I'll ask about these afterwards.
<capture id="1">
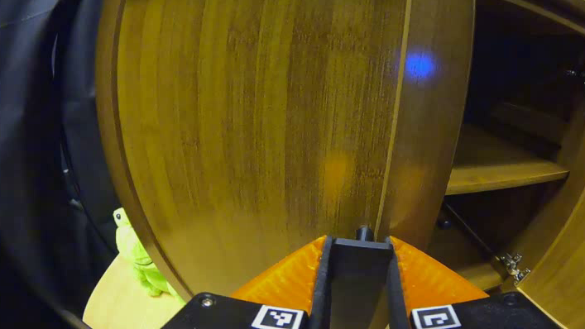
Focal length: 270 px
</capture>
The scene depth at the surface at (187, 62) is 11.8 cm.
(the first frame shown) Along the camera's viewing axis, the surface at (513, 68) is 29.1 cm out.
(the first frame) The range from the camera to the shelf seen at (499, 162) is 25.6 cm.
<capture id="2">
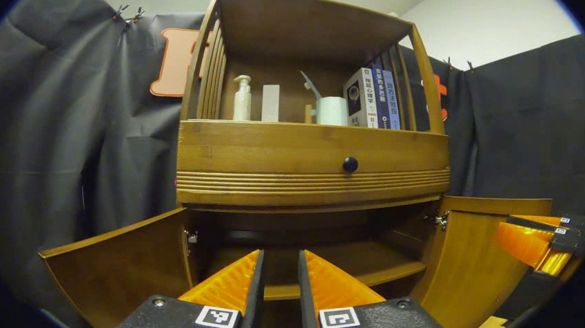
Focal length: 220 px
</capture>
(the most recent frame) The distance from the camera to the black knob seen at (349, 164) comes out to 33.7 cm.
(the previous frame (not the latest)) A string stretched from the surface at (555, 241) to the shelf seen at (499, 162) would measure 17.7 cm.
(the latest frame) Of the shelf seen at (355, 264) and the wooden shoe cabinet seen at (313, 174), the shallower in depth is the wooden shoe cabinet.
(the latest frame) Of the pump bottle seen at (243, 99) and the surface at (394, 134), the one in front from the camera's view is the surface at (394, 134).
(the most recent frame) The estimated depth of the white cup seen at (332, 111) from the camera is 51.7 cm.
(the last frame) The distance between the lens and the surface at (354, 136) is 34.7 cm.
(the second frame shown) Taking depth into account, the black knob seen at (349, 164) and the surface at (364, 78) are 38.8 cm apart.
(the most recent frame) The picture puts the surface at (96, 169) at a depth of 45.1 cm.
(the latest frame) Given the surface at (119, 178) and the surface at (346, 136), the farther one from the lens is the surface at (119, 178).
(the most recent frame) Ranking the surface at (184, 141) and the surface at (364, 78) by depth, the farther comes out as the surface at (364, 78).
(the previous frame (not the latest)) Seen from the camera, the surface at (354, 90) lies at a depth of 11.5 cm.
